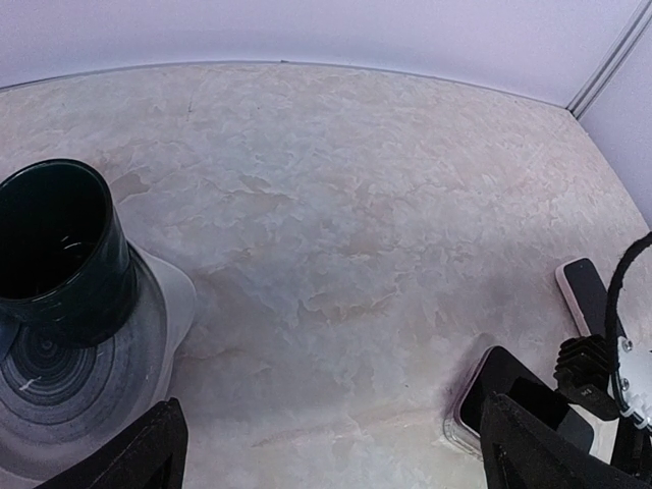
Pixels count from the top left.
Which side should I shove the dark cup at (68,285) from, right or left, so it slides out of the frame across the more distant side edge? left
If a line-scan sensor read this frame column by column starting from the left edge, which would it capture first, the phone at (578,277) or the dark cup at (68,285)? the dark cup
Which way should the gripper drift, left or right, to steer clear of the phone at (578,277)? left
